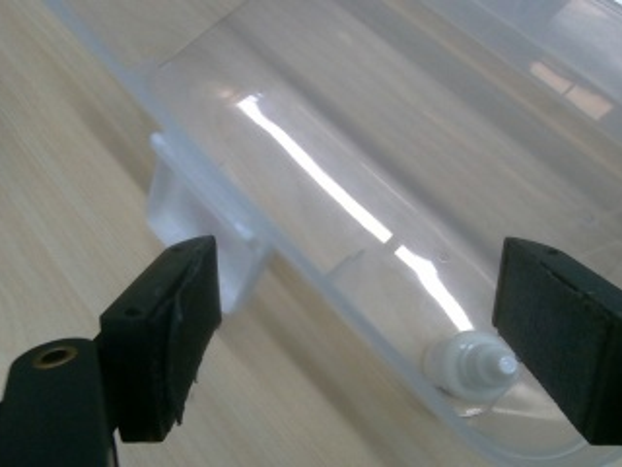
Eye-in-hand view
Taking 4 inches as the threshold, is pixel x=306, y=372 beyond it from the camera? Yes.
From where the camera sits, does pixel x=216, y=199 lie nearer than pixel x=298, y=220? Yes.
Say the depth of pixel x=457, y=429. I need it in inches. About 8.7 inches.
i need the depth for pixel x=471, y=144
I need it in inches. About 10.6 inches.
